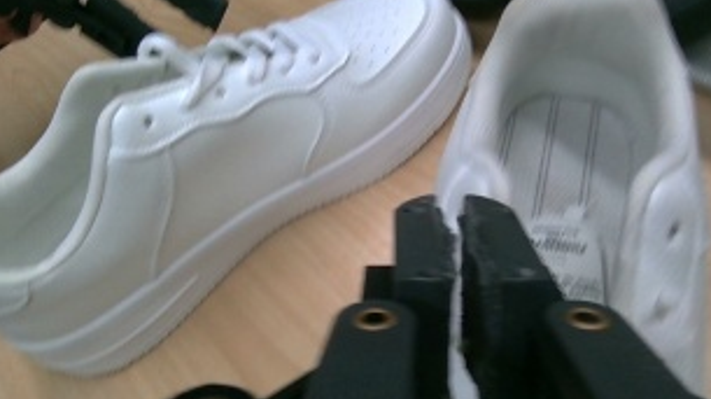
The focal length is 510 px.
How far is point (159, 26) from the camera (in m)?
0.411
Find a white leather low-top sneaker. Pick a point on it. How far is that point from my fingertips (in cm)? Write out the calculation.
Where the fingertips would meet: at (449, 241), depth ≈ 11.2 cm
White leather low-top sneaker: at (208, 138), depth ≈ 20.6 cm
Forward = object depth - fingertip depth = 20.6 - 11.2 = 9.4 cm
Right of the fingertips ≈ -9.0 cm
Down from the fingertips ≈ -3.6 cm
Total distance = √(forward² + right² + down²) = √(9.4² + (-9.0)² + (-3.6)²) = 13.5 cm
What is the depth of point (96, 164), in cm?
18.7
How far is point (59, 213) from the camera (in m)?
0.243
